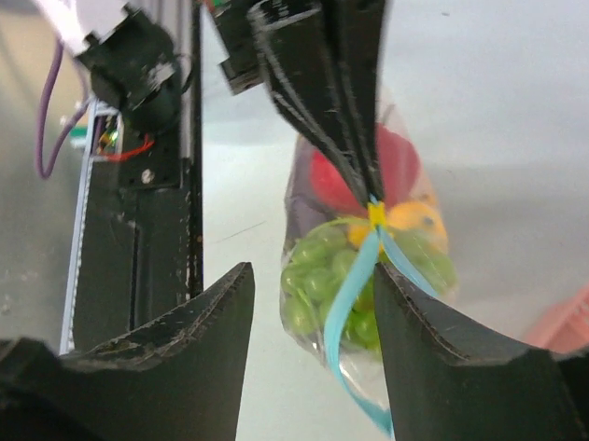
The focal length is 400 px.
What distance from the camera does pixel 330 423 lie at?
0.386 metres

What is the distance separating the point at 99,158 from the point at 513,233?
51.0 cm

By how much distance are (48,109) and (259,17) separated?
512 mm

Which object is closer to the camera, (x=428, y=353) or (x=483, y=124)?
(x=428, y=353)

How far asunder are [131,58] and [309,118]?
297 mm

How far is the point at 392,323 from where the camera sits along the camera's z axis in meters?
0.107

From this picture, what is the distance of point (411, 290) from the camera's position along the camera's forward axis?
0.110 metres

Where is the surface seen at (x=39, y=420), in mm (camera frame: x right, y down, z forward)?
(-24, 19, 39)

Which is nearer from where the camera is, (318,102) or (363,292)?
(318,102)

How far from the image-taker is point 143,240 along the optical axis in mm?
460

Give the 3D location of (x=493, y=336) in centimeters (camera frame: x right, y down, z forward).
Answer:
(4.1, 2.4, 8.0)

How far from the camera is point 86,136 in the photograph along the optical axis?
0.519 m

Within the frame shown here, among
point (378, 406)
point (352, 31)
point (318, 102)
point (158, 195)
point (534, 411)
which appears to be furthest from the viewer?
point (158, 195)

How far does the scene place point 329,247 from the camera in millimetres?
233

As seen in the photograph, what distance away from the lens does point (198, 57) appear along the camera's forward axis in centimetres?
57.3

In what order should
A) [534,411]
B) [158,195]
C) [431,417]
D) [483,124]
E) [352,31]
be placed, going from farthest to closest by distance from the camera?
[483,124] > [158,195] > [352,31] > [431,417] > [534,411]

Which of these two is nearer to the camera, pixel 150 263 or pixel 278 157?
pixel 150 263

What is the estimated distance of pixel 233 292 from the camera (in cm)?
11.0

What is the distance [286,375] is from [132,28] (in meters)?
0.373

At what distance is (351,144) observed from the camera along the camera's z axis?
0.620 ft

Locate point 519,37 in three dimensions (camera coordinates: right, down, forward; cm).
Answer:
(34.3, -27.9, 59.3)

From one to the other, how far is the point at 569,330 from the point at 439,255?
29.5 centimetres

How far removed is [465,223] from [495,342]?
1.412 feet
